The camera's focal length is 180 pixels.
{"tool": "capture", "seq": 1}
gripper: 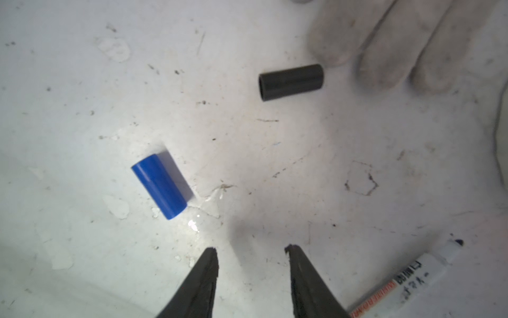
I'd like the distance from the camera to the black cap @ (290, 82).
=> 9.4 cm
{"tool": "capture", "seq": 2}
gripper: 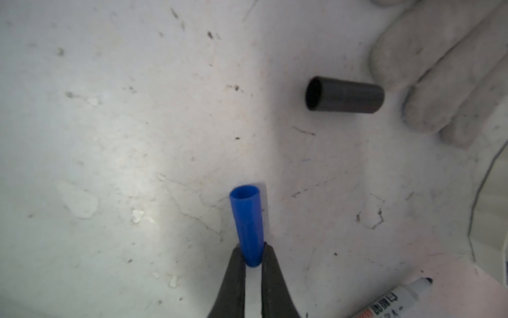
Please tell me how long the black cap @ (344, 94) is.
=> 3.7 cm
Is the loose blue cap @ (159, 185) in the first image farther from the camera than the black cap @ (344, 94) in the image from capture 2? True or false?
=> true
